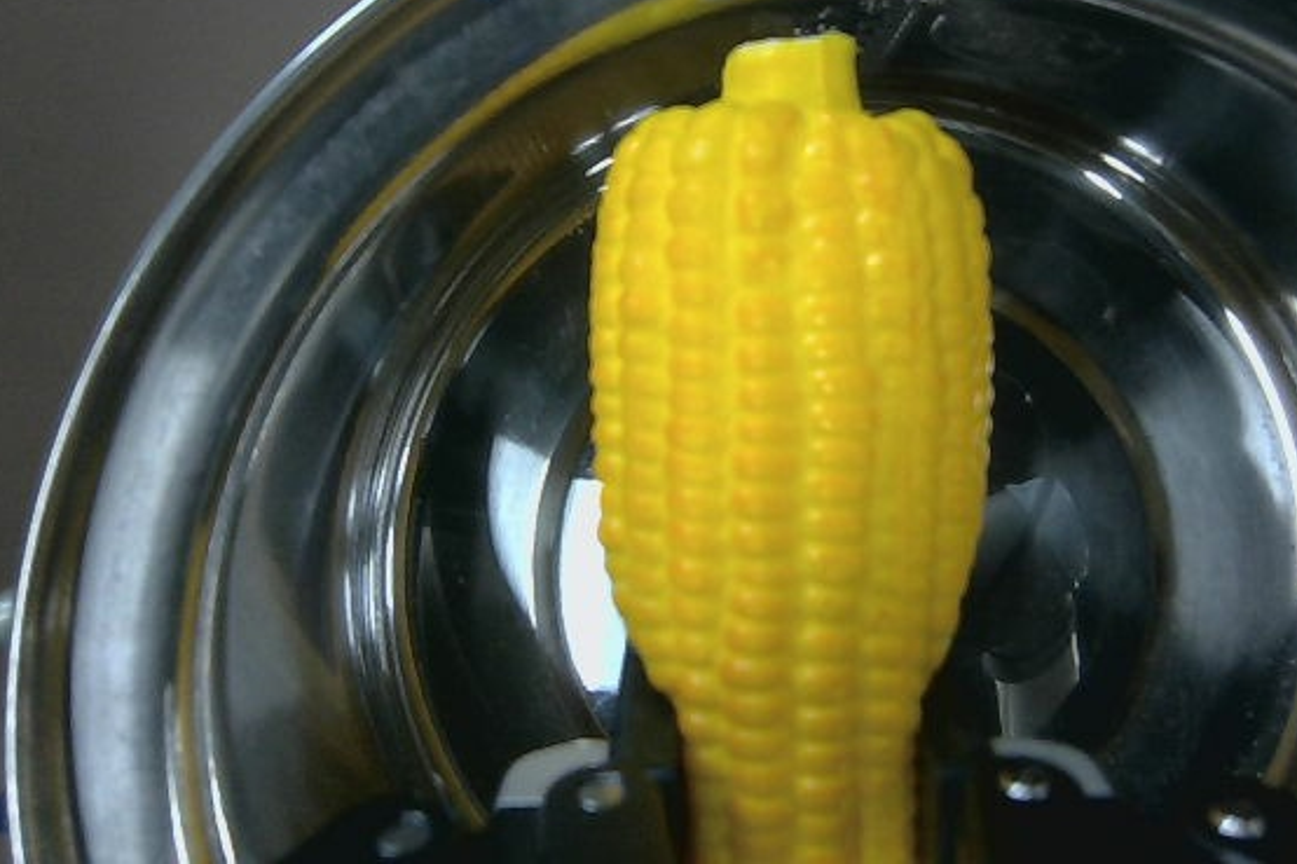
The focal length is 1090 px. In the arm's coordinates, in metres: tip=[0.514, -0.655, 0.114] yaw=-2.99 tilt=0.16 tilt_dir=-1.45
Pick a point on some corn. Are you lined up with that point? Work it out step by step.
Corn: at (792, 300)
Where the gripper would land: (781, 697)
Offset right in the image: about 0.000 m
Offset up in the image: about 0.056 m
Image right, in the arm's axes = (cos(yaw), sin(yaw)) = (cos(-2.99), sin(-2.99)) = (-0.989, -0.151)
Image up, in the arm's axes = (-sin(yaw), cos(yaw)) = (0.151, -0.989)
Move = offset right * image right + offset up * image up = 0.000 * (-0.989, -0.151) + 0.056 * (0.151, -0.989) = (0.008, -0.055) m
Target = tip + move = (0.514, -0.655) + (0.008, -0.055) = (0.522, -0.710) m
Length of the move = sqrt(0.008^2 + (-0.055)^2) = 0.056 m
Lined up (within 0.02 m)? 0.056 >= 0.02, so no
